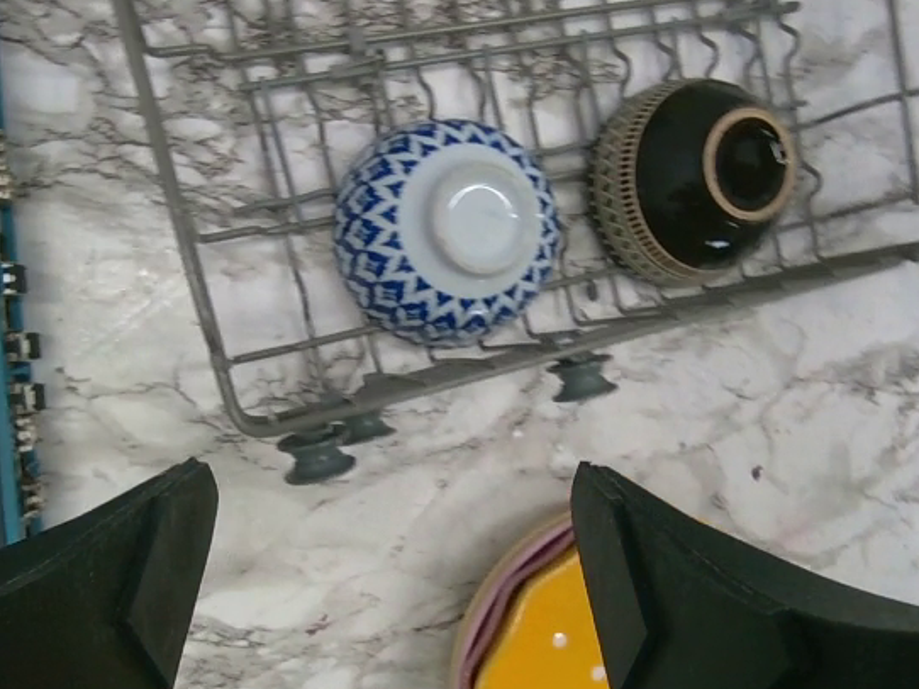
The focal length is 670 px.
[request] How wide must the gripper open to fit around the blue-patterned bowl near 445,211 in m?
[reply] 0.105
